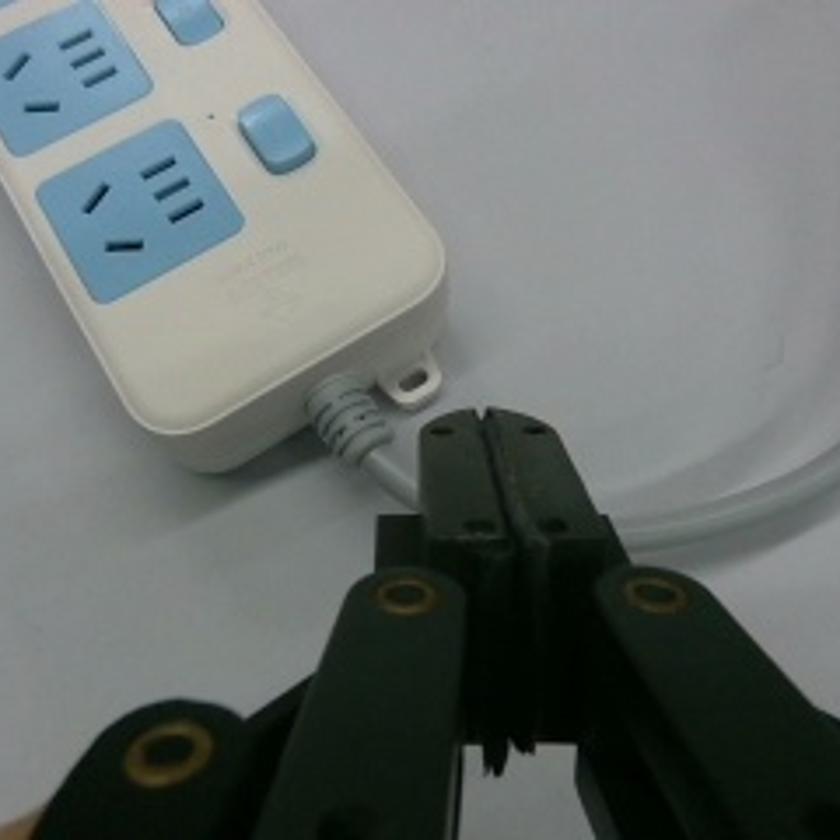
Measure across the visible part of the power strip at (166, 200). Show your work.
Real size ≈ 6.9 cm
Edge pixels: (51, 265), (338, 106)
Apparent size = √((338 − 51)² + (265 − 106)²) = 328 px
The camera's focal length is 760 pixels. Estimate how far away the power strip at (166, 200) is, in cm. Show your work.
Depth = focal length × real size / apparent size = 760 × 6.9 / 328 = 16.0 cm
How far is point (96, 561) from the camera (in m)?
0.162
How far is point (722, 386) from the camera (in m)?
0.175
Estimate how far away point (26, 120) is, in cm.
16.4
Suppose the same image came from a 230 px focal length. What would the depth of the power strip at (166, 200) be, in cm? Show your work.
Depth = focal length × real size / apparent size = 230 × 6.9 / 328 = 4.8 cm
